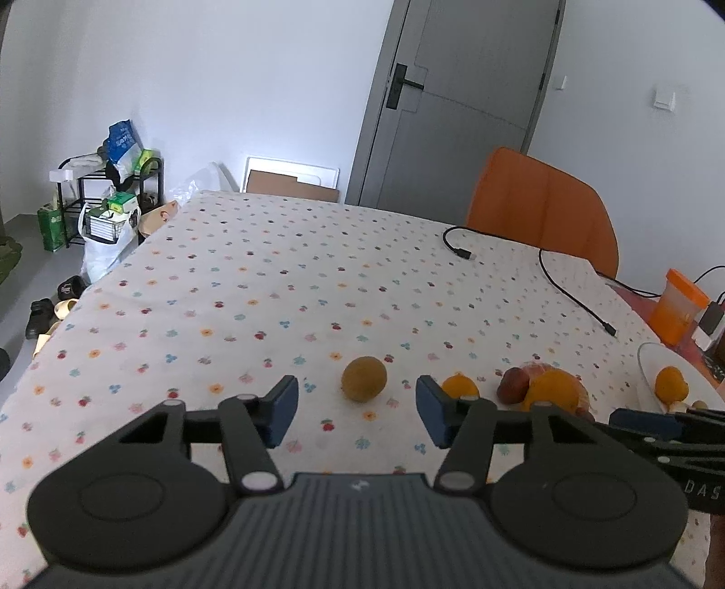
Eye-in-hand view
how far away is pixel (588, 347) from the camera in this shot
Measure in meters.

Estimated at 0.31 m.

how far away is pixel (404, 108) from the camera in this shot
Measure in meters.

Estimated at 1.45 m.

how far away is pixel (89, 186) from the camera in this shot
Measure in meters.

Estimated at 1.37 m.

